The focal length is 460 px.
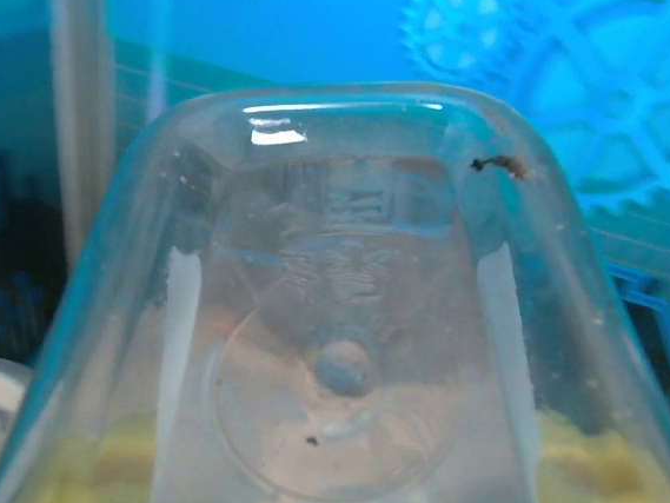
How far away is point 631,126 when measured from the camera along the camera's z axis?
0.527m

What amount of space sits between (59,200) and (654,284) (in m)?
0.814

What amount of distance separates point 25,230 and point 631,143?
0.727 metres

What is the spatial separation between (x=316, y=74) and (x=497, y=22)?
20.7 centimetres

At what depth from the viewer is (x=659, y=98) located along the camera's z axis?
19.94 inches

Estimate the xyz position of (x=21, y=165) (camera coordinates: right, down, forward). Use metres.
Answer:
(-0.341, -0.094, 0.501)

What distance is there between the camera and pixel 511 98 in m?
0.525

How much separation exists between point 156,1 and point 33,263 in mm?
347

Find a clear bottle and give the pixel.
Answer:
(345, 321)

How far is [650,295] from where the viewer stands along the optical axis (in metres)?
0.642

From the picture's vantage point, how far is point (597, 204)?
58.0cm

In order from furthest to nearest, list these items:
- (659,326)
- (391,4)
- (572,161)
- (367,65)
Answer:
(659,326) > (572,161) > (367,65) > (391,4)

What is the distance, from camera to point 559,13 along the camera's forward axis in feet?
1.561

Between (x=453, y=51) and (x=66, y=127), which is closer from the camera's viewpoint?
(x=453, y=51)

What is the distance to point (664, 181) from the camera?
0.556 metres

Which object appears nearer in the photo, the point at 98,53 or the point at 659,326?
the point at 98,53

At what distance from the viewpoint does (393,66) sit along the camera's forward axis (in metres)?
0.520

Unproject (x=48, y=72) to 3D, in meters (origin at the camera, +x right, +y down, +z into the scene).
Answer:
(-0.312, -0.195, 0.500)
